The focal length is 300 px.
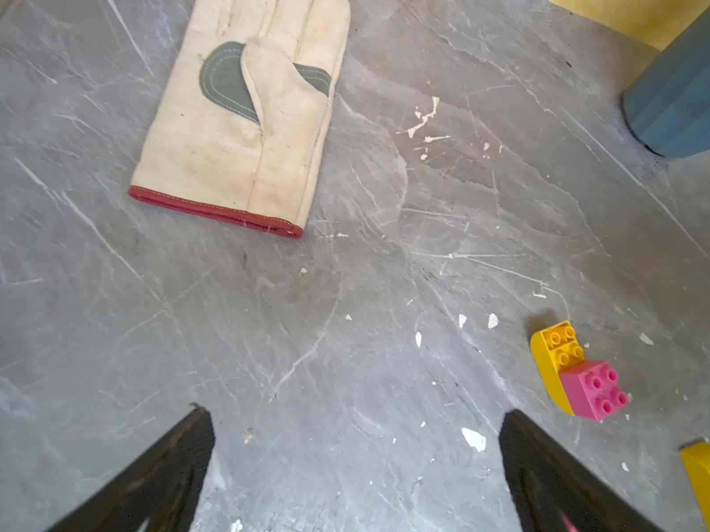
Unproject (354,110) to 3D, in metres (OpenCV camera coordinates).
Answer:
(-0.001, -0.141, 0.283)

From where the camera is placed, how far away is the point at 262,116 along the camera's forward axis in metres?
0.247

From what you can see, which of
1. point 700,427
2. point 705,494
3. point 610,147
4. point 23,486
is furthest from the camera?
point 610,147

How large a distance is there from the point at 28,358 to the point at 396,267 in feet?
0.838

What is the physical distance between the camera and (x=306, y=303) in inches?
9.11

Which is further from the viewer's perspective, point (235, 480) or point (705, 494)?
point (705, 494)

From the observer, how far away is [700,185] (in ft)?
1.222

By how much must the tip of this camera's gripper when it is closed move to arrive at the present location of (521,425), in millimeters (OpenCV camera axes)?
(47, -6, -12)

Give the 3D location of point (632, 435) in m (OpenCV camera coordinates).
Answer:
(0.243, 0.139, 0.268)

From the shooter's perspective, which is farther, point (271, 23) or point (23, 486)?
point (271, 23)

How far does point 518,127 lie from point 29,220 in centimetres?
43.8

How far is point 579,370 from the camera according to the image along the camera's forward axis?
233mm

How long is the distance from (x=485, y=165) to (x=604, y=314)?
177 millimetres

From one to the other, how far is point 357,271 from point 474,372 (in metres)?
0.123

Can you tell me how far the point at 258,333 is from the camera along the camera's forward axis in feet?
0.719

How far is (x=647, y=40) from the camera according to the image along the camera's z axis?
43.4 cm

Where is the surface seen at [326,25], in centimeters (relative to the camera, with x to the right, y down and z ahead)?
(-2.8, -21.6, 27.8)

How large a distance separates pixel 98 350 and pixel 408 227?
0.242 metres

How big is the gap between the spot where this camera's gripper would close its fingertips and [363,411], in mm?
137

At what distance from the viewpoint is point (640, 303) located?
0.305 meters

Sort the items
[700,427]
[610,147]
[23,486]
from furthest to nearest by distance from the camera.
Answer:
1. [610,147]
2. [700,427]
3. [23,486]

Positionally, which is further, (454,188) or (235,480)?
(454,188)

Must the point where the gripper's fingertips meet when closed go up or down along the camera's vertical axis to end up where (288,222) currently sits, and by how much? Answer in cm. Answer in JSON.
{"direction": "up", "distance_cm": 7.9}

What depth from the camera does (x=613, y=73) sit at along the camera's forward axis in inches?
15.35

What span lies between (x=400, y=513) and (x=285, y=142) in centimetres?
27.4

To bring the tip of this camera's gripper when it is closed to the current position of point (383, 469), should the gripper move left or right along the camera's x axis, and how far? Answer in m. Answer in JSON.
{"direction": "right", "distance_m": 0.021}

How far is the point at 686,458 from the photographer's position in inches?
10.66
